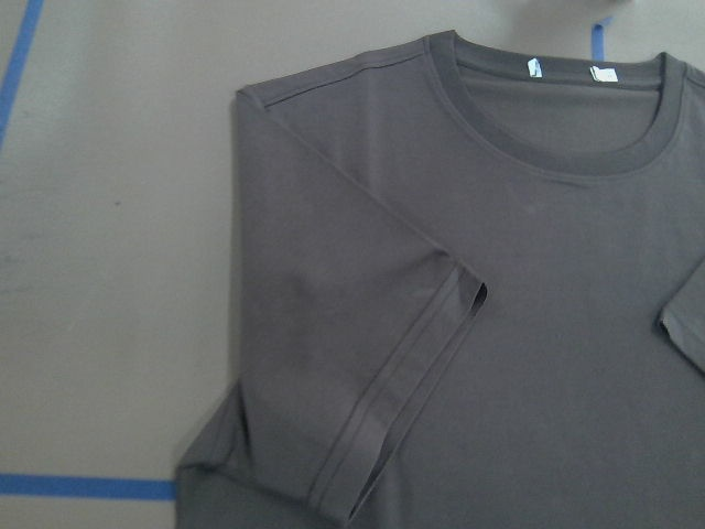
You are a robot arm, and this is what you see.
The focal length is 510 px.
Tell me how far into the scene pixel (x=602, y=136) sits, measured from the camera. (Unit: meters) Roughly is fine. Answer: 0.37
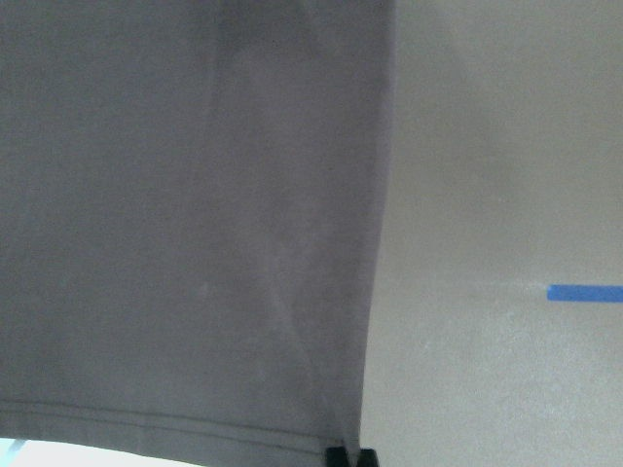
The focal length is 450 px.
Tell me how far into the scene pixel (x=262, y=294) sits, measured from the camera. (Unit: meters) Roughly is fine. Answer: 0.26
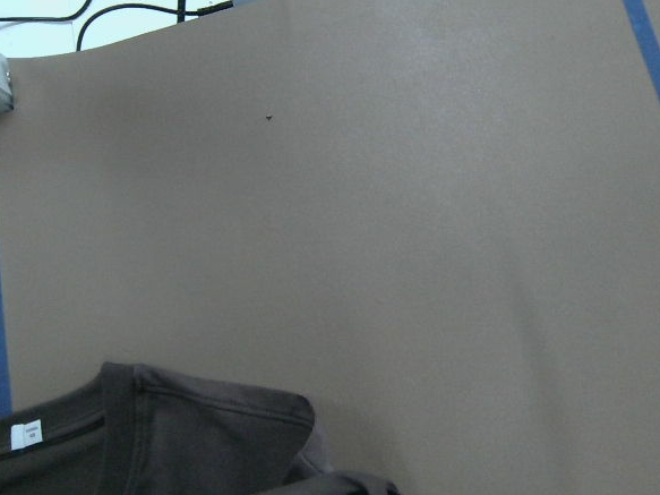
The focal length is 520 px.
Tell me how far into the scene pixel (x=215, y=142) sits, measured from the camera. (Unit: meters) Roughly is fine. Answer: 0.31
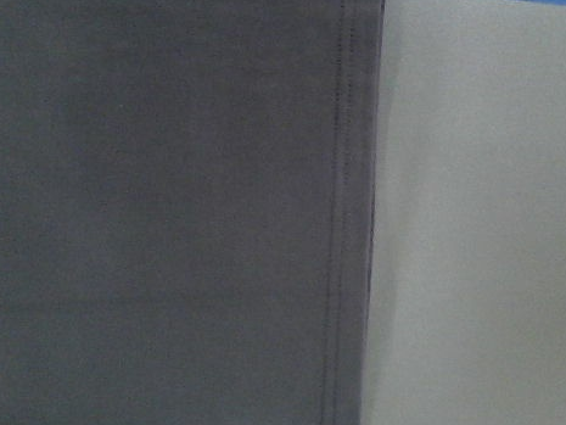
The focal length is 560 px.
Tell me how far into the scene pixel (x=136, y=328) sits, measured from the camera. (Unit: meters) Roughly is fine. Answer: 0.30
